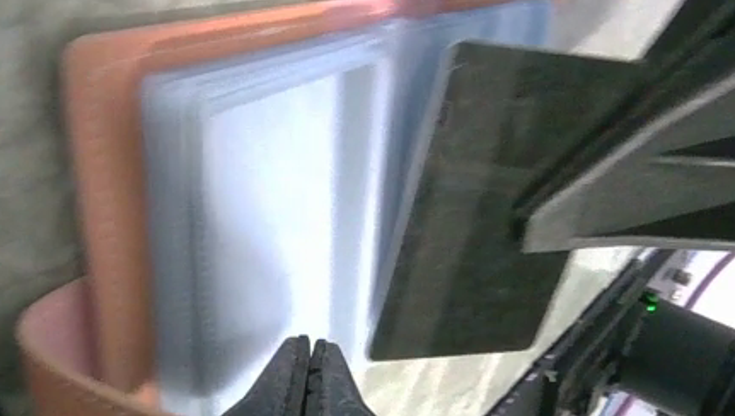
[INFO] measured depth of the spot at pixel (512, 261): 193 mm
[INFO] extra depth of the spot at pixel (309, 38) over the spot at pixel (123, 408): 40 mm
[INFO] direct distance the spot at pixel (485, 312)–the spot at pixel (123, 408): 113 mm
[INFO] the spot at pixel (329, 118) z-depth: 151 mm
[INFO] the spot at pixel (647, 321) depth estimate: 438 mm
